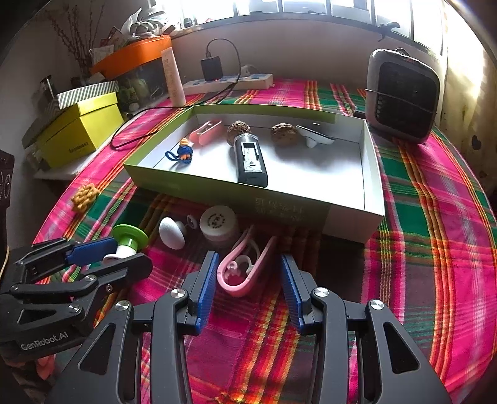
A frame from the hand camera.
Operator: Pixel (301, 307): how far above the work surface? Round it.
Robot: It's 4 centimeters up.
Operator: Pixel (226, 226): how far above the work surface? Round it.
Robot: Its height is 2 centimeters.
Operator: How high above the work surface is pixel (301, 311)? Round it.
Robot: It's 4 centimeters up.
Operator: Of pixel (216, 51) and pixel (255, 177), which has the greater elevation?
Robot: It's pixel (216, 51).
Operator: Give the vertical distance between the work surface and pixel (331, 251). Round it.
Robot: It's 0 centimeters up.
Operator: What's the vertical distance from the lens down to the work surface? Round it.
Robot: The camera is at 12 centimeters.
